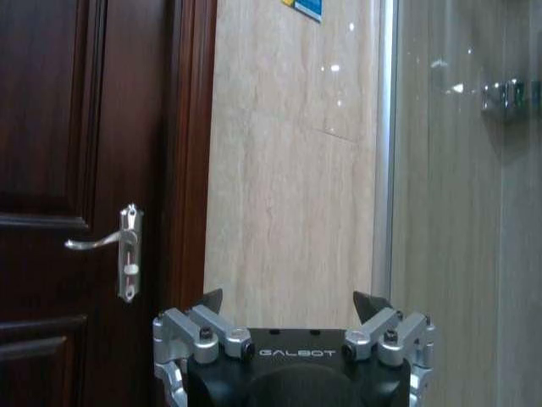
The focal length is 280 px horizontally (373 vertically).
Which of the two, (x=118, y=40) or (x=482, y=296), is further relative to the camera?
(x=482, y=296)

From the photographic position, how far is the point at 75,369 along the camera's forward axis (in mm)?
495

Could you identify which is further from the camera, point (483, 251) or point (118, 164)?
point (483, 251)

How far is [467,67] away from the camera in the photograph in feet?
3.442

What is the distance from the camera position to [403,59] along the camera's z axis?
0.838m

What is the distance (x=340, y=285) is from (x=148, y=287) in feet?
1.449

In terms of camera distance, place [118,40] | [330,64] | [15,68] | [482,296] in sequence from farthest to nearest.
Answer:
[482,296] > [330,64] > [118,40] > [15,68]

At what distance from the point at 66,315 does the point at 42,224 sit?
12.9 cm

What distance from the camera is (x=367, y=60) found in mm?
778

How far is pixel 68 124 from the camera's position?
496 mm

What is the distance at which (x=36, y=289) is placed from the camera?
18.57 inches

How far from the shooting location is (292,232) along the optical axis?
0.628 meters

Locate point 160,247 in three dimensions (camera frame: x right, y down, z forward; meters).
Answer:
(-0.228, 0.060, 0.537)

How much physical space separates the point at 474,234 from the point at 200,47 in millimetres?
1106

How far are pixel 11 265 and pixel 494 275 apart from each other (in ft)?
4.940

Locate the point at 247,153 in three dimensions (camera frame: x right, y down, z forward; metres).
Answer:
(-0.061, -0.084, 0.579)

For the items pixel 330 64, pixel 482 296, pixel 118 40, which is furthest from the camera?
pixel 482 296

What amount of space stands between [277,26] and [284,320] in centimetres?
49.6

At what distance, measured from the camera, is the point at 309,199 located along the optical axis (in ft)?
2.150

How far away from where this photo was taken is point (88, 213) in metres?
0.509

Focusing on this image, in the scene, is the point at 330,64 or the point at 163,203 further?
the point at 330,64

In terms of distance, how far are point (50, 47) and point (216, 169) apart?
0.332 m

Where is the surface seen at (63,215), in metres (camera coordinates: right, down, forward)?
(-0.386, 0.013, 0.492)
